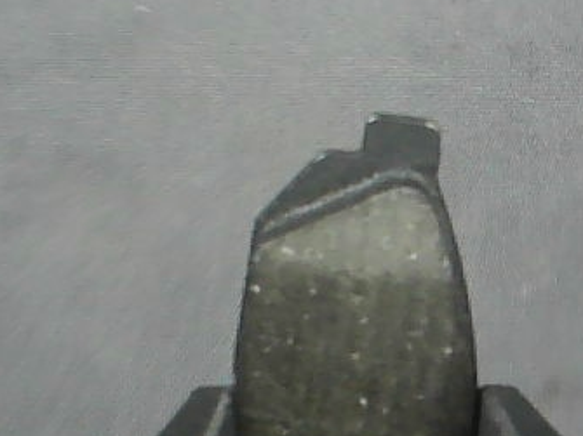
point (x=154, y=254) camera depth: 34.7 cm.
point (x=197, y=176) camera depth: 36.3 cm.
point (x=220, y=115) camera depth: 37.9 cm.
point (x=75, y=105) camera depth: 39.2 cm.
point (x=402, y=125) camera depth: 13.9 cm.
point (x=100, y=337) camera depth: 33.2 cm.
